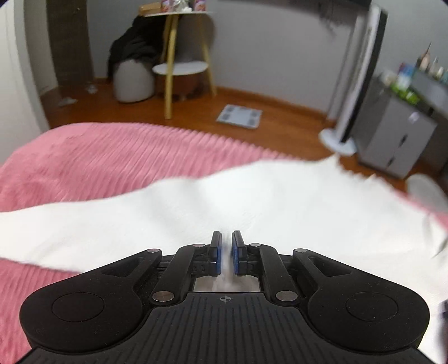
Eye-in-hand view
spatial distance the white garment at [252, 201] to the pink bed at [92, 157]	0.25 m
spatial distance the spot at [265, 112] to the spot at [340, 138]	0.57 m
spatial distance the spot at [284, 94] to the spot at [320, 134]	0.41 m
spatial distance the spot at [300, 62] to the spot at [259, 101]	0.46 m
depth to the spot at [259, 101]	1.53 m
depth at the spot at [265, 112]	1.43 m
the pink bed at [92, 157] vs the white garment at [252, 201] farther	the pink bed
the spot at [300, 62] distance from lens	1.21 m
